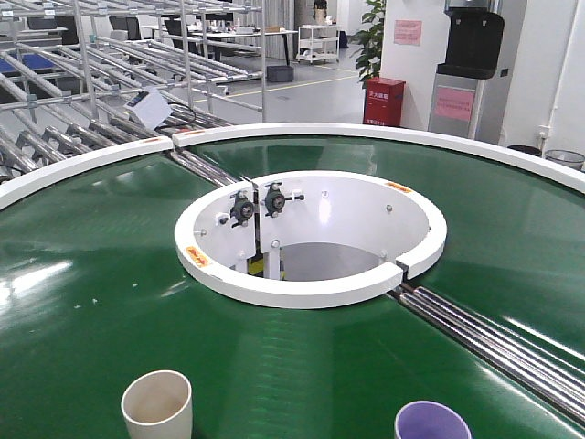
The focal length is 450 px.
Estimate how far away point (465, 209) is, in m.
1.21
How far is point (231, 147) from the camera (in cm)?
176.3
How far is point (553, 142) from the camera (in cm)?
332.0
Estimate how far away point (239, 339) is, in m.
0.76
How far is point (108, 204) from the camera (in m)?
1.25
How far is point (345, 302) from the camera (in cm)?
82.0
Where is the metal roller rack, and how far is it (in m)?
(91, 80), 2.343 m
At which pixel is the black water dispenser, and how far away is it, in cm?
(471, 96), 324.9 cm
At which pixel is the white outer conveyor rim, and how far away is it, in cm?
(13, 185), 125.6 cm
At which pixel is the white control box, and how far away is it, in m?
(152, 108), 2.045 m
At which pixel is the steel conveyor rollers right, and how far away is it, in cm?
(501, 349), 75.2 cm
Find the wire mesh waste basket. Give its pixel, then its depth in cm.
(563, 155), 312.0 cm
